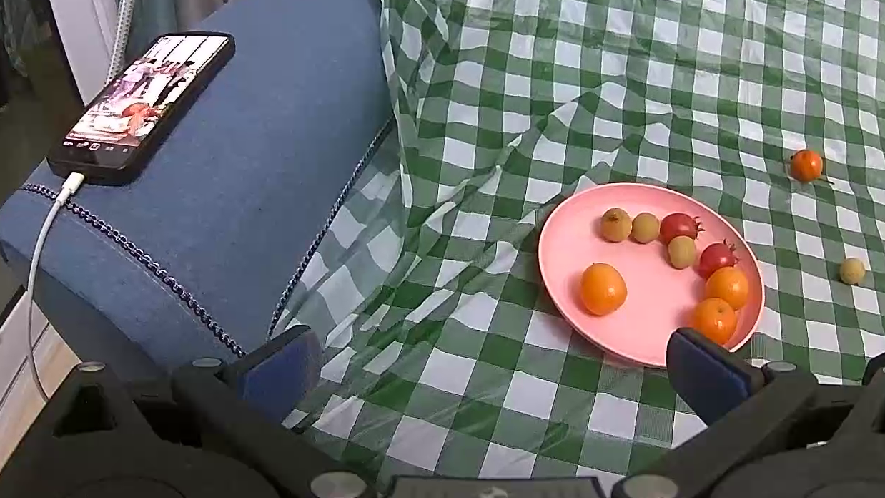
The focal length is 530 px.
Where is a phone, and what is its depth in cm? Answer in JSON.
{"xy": [139, 106], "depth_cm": 27.8}
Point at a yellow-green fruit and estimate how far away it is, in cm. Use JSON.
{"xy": [616, 223], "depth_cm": 45.1}
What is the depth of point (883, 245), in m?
0.478
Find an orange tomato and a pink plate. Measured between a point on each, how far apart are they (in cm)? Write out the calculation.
Orange tomato: at (600, 287), depth ≈ 39.2 cm
Pink plate: at (663, 294), depth ≈ 42.2 cm
Gap across the image ≈ 6.2 cm
Depth gap = 42.2 - 39.2 = 3.0 cm
Distance = √(gap across the image² + depth gap²) = √(6.2² + 3.0²) = 6.9 cm
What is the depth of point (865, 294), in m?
0.428
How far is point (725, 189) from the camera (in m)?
0.523
